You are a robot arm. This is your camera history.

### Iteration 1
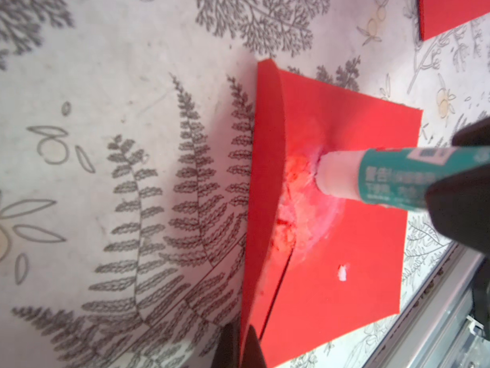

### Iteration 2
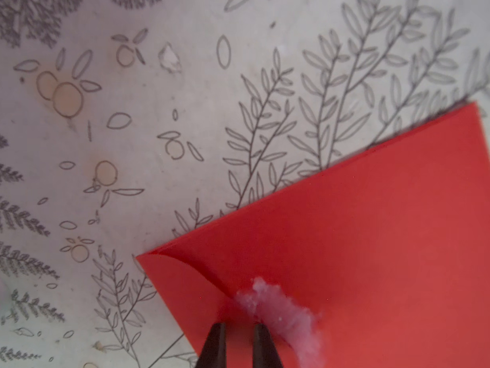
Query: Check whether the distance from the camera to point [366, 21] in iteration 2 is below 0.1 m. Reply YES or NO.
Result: YES

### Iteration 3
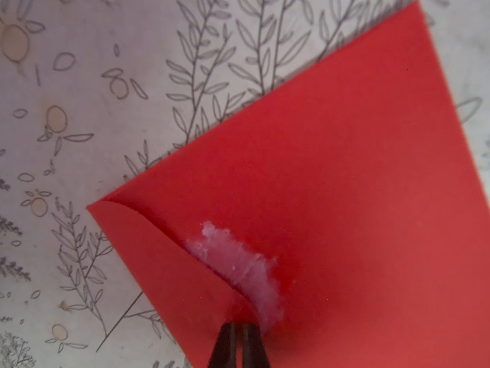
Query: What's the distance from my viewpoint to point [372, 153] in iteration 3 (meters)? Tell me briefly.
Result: 0.068 m or so.

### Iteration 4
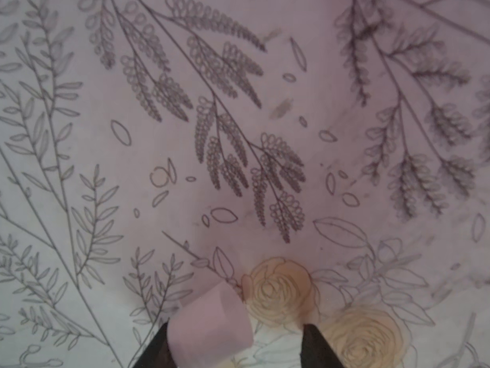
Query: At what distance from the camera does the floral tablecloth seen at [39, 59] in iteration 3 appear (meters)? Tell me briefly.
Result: Roughly 0.079 m.
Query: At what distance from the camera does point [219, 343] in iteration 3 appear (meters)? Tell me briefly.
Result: About 0.082 m.
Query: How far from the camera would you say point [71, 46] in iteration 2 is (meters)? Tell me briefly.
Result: Depth: 0.075 m.
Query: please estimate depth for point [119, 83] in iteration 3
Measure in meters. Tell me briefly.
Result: Somewhere near 0.076 m.
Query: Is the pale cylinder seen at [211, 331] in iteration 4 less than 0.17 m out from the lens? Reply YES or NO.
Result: YES
